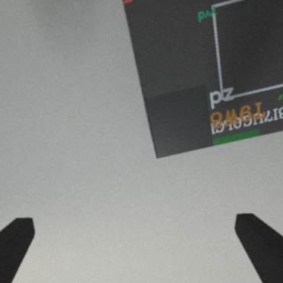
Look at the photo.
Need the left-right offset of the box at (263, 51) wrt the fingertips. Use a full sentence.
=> To line the gripper up with the box at (263, 51), it needs to move 6.8 centimeters to the right.
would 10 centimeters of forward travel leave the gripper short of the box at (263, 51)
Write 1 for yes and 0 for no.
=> 0
